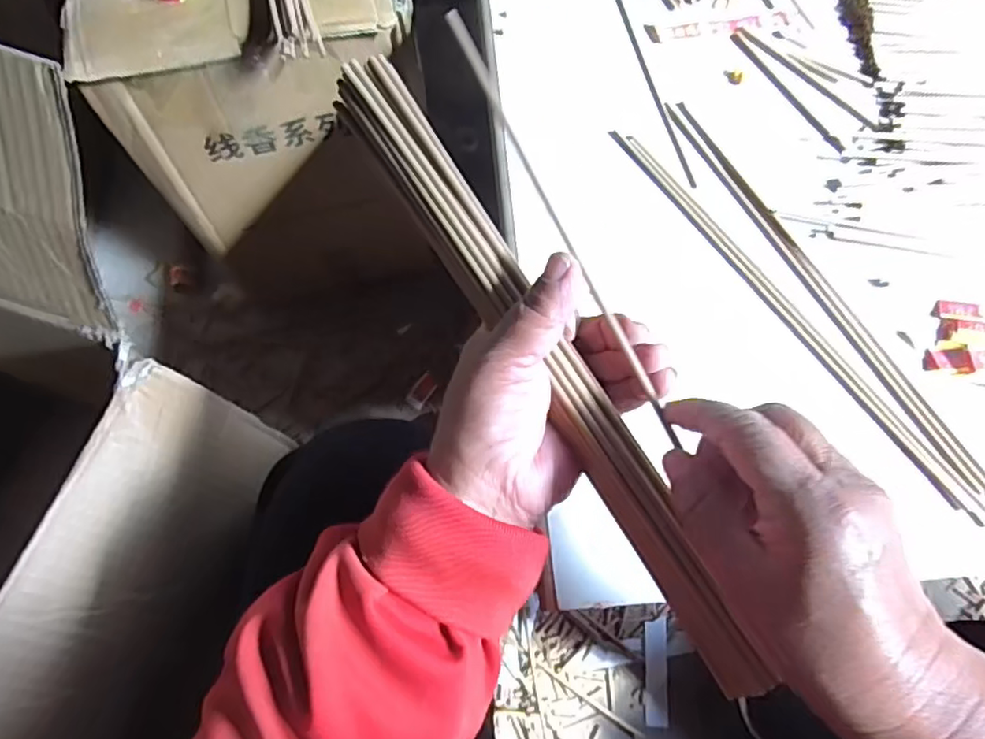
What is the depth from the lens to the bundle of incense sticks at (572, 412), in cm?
27.4
